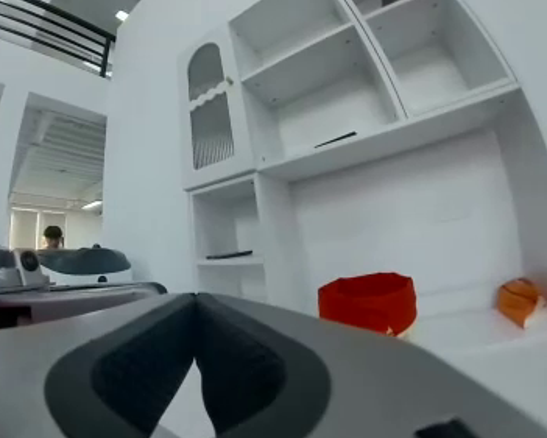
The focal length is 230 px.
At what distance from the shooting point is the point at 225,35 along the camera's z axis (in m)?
0.69

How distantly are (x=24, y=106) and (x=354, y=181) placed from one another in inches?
87.01

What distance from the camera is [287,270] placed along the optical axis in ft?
2.39

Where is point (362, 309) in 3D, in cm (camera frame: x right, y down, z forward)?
(14.2, 14.2, 38.0)

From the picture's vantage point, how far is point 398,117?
508mm

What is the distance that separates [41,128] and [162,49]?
1.72m

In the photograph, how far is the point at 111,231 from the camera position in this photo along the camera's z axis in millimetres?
1483

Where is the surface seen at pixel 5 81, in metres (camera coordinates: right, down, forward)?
(-1.948, -0.964, 0.813)

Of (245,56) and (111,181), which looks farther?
(111,181)

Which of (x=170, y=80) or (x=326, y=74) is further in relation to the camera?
(x=170, y=80)

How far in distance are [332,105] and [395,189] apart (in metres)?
0.34

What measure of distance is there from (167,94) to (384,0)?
126.1 centimetres

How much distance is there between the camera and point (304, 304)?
0.82m

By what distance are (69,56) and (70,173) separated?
2120 millimetres

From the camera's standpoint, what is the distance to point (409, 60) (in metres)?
0.66

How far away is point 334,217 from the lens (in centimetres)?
78.7

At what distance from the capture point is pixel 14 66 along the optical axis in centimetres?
84.9

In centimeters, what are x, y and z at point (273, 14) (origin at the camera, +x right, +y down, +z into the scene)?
(4.9, -75.6, 70.5)

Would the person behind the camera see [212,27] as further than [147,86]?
No

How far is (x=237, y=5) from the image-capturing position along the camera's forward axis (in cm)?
98.6

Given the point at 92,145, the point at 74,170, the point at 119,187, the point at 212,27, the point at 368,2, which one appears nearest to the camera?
the point at 368,2

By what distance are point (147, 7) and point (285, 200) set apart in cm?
248.9

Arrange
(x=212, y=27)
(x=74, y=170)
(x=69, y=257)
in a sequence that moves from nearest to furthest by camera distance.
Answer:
(x=69, y=257)
(x=212, y=27)
(x=74, y=170)
